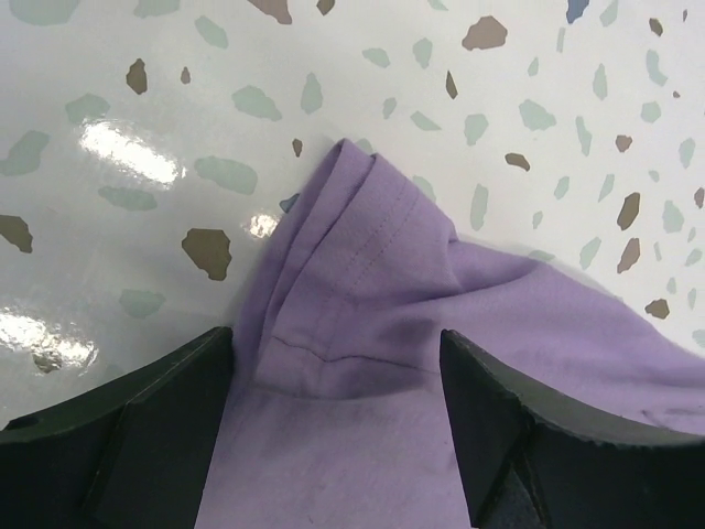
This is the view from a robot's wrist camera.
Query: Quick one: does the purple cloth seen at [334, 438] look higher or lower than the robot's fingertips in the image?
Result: lower
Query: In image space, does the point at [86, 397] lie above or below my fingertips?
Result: below
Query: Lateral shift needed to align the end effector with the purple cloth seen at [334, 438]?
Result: 0.2 centimeters left
